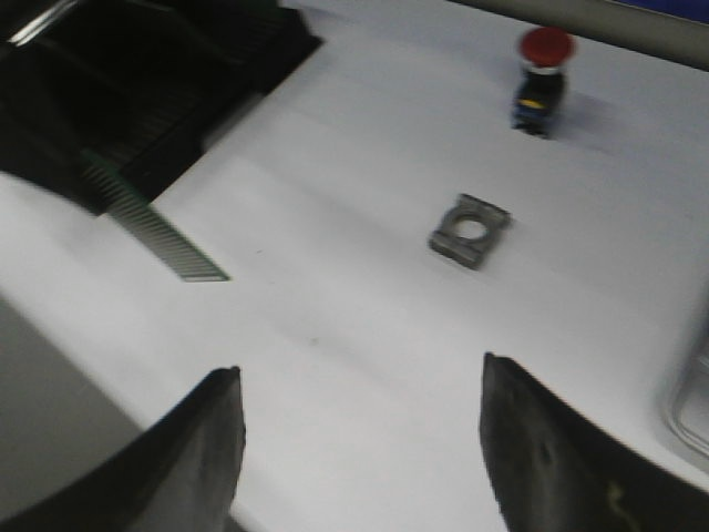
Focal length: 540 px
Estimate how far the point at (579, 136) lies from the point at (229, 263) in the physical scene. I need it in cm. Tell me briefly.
Around 29.2 cm, point to point.

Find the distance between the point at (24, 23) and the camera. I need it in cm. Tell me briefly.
I'd say 47.1 cm.

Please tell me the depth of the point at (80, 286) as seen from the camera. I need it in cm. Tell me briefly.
It's about 42.7 cm away.

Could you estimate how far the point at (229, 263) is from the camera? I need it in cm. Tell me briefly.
Looks like 41.8 cm.

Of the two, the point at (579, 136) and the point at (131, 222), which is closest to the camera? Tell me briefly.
Looks like the point at (131, 222).

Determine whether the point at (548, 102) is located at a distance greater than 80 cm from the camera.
No.

